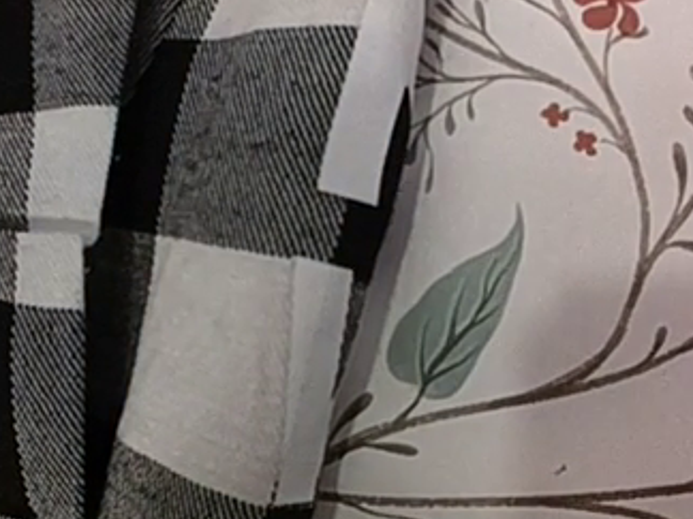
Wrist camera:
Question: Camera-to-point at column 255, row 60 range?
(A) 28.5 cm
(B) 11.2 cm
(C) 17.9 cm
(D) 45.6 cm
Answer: B

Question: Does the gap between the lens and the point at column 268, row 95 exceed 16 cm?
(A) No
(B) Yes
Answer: A

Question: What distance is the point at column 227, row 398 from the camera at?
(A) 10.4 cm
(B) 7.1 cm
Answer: A

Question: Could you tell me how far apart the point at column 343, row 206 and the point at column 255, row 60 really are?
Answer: 2.8 cm

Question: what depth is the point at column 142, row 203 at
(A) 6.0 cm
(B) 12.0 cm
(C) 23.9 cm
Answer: B

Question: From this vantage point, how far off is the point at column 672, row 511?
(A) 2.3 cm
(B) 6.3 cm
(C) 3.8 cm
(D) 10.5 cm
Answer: D

